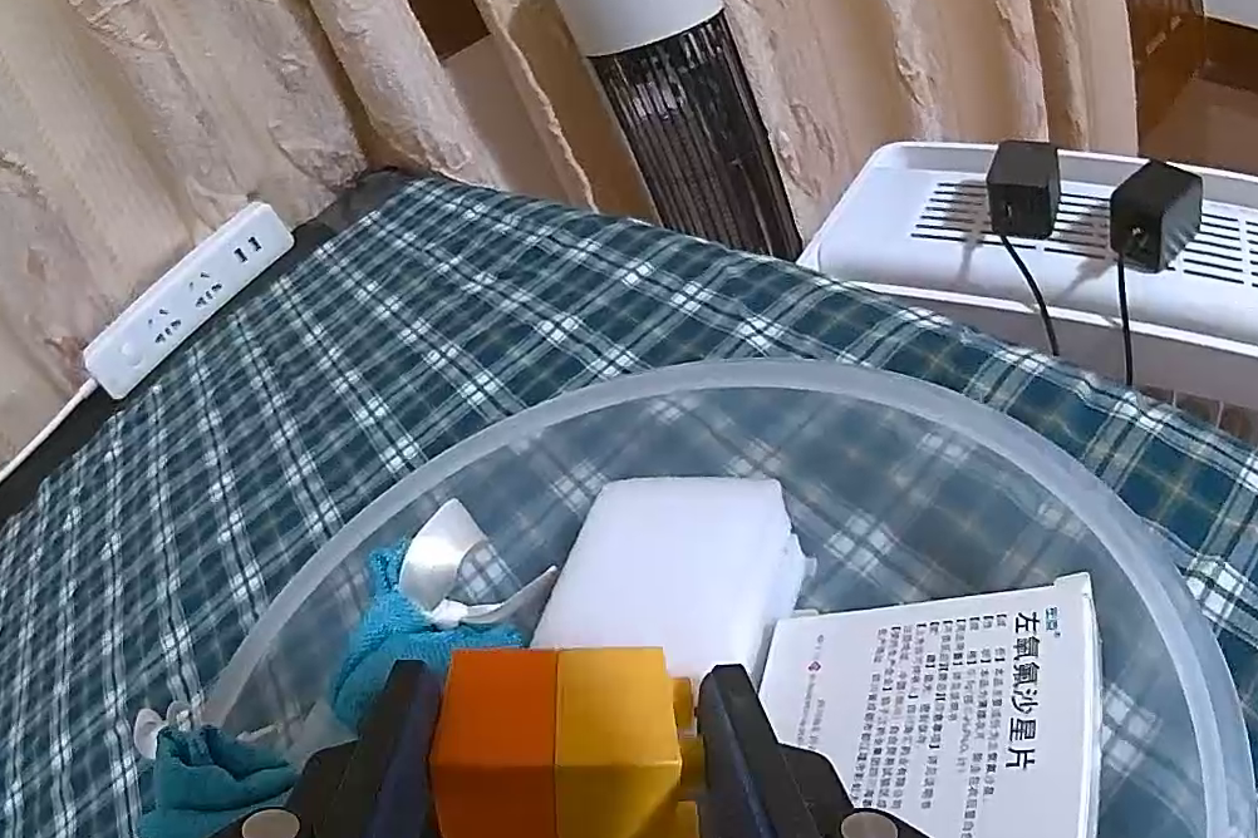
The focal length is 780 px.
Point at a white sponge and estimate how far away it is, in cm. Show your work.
Pixel: (677, 553)
Opposite edges: (572, 544), (797, 596)
Apparent size = √((797 - 572)² + (596 - 544)²) = 231 px
True size ≈ 5.0 cm
Depth = focal length · true size / apparent size = 780 · 5.0 / 231 = 16.9 cm
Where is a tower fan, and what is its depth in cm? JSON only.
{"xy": [664, 58], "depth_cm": 50.2}
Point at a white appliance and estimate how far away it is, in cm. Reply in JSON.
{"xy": [1192, 296], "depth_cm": 31.4}
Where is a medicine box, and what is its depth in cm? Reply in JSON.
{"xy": [966, 710], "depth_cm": 10.8}
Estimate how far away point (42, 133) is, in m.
0.423
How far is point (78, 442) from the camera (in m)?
0.491
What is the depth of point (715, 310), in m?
0.257
